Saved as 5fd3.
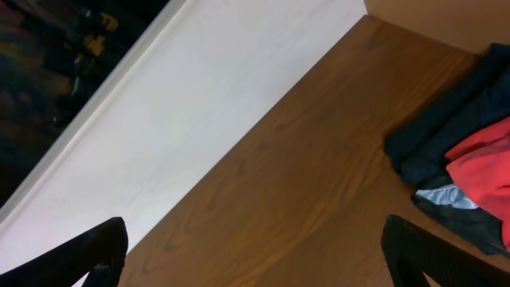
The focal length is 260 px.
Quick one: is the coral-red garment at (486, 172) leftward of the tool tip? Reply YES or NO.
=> NO.
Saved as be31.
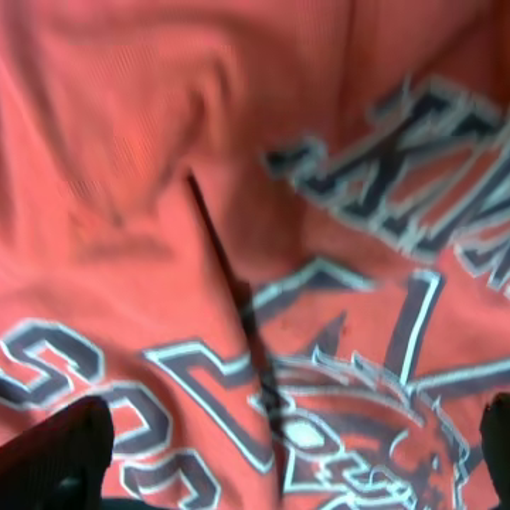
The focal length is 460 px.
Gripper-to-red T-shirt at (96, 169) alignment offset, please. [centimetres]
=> Left 4.5 centimeters; up 4.4 centimeters.
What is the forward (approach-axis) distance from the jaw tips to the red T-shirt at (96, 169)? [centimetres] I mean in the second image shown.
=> Approximately 3.2 centimeters.
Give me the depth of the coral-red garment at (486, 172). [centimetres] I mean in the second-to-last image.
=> Approximately 33.4 centimeters.
